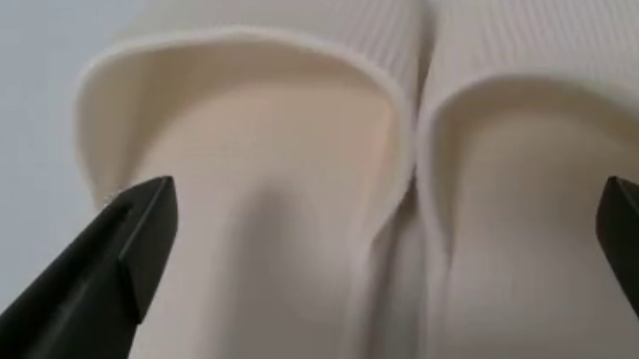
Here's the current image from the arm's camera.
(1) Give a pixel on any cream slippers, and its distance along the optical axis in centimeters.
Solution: (427, 173), 16 centimeters
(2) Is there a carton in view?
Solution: No.
